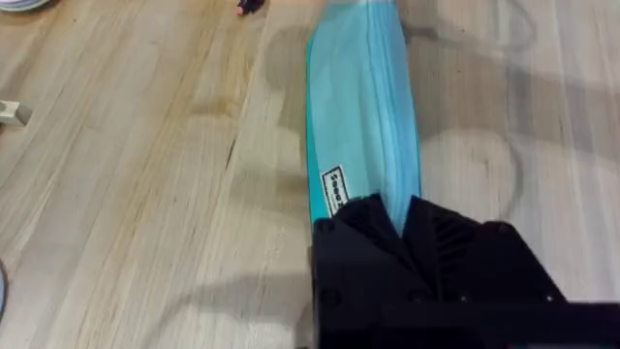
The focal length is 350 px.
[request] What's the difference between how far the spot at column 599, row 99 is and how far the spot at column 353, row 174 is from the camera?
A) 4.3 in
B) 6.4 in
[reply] A)
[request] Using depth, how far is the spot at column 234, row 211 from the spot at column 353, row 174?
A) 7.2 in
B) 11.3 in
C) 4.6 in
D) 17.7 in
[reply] C)
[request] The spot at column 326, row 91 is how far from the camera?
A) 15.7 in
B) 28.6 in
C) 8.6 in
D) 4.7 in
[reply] C)
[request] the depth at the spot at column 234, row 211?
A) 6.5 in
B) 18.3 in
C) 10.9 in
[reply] C)
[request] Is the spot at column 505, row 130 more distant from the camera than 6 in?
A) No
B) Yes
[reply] B)
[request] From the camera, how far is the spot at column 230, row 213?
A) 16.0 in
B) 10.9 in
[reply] B)
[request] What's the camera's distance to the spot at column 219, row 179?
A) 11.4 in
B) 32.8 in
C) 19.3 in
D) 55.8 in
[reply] A)
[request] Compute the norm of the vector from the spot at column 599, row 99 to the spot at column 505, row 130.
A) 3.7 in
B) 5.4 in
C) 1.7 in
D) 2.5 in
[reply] A)
